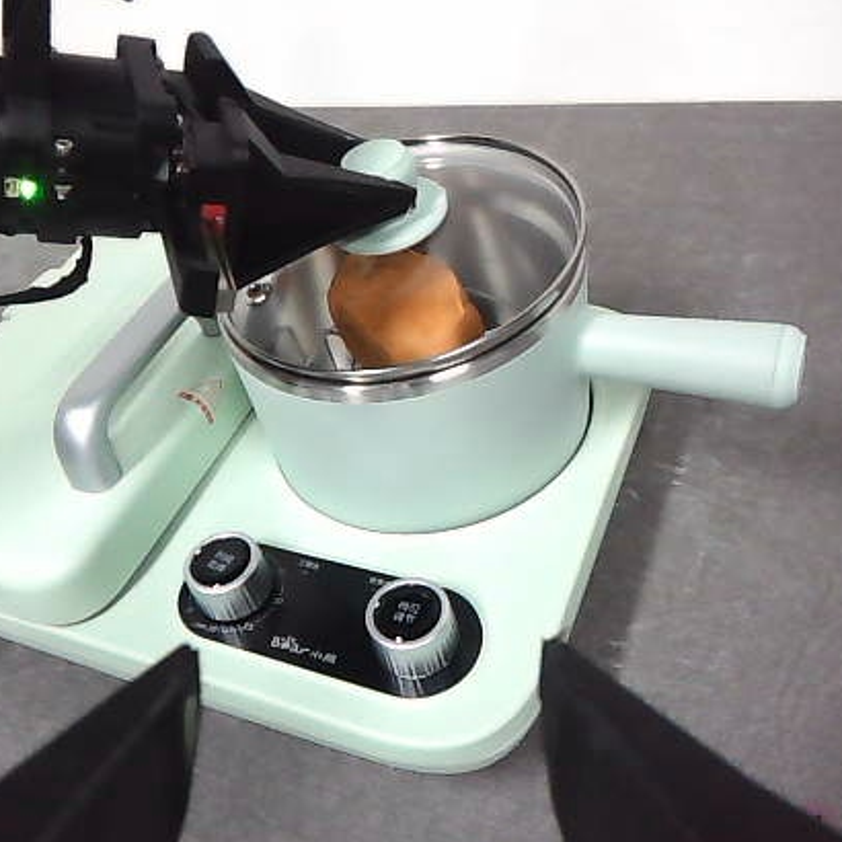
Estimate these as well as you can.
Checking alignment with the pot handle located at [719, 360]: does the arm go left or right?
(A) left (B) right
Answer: B
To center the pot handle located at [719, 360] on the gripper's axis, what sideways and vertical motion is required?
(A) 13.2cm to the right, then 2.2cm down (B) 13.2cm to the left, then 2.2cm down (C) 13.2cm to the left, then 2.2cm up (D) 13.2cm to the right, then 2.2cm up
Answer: A
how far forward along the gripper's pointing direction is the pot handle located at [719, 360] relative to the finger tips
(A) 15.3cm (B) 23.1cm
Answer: B
